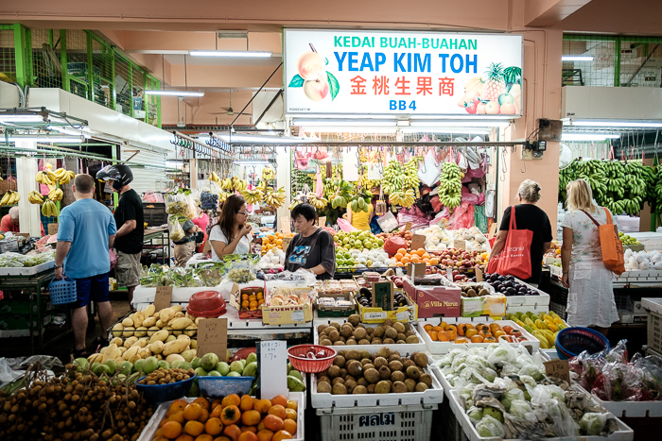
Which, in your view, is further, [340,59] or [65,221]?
[340,59]

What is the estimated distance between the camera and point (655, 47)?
22.3 feet

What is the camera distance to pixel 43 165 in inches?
335

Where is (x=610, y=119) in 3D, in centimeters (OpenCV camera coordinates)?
(409, -148, 618)

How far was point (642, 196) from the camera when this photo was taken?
22.4 ft

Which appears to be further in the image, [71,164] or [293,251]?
[71,164]

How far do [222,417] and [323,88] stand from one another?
4550 mm

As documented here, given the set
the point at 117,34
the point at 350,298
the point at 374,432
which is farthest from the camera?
the point at 117,34

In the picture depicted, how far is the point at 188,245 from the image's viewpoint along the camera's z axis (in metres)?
7.95

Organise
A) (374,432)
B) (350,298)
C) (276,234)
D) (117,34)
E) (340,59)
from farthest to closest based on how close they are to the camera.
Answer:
(117,34) → (276,234) → (340,59) → (350,298) → (374,432)

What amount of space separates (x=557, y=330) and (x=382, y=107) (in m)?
3.58

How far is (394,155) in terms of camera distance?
23.4 ft

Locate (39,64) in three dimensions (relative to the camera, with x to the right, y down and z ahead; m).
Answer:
(-4.79, -2.56, 6.93)

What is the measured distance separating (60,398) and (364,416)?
5.27 feet

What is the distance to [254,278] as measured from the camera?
390 cm

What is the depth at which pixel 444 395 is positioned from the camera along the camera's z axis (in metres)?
2.78

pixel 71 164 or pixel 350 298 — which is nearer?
pixel 350 298

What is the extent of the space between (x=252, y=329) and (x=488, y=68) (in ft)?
15.7

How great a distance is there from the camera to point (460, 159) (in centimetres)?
736

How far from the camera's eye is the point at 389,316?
3.23 metres

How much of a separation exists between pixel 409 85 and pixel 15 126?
514cm

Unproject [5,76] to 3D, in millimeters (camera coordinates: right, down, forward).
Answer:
(-4898, -2161, 6340)

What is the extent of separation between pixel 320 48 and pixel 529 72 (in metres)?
3.05
